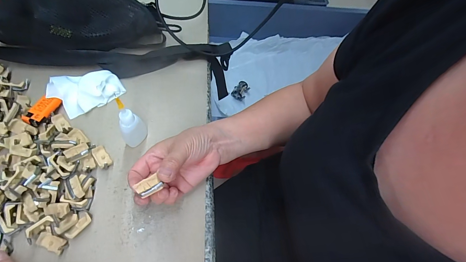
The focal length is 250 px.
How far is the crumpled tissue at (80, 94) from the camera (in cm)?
38.0
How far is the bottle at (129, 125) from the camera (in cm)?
32.1
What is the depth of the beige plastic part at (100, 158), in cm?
33.7
